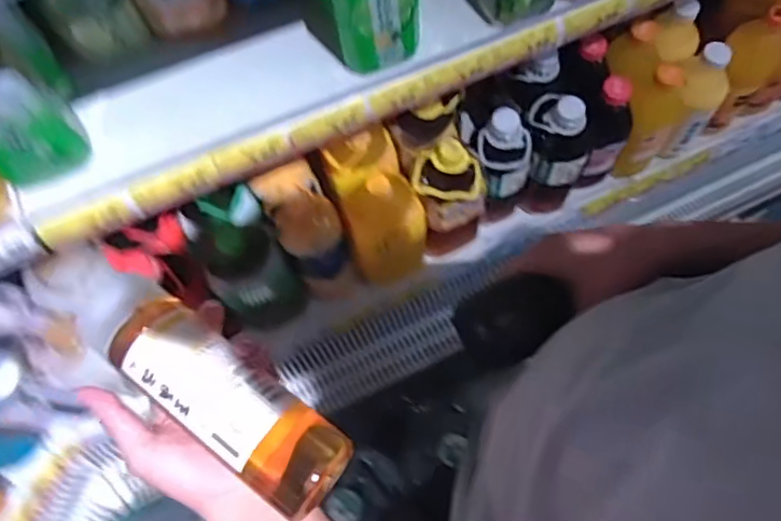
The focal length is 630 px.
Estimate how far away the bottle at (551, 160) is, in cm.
102.0
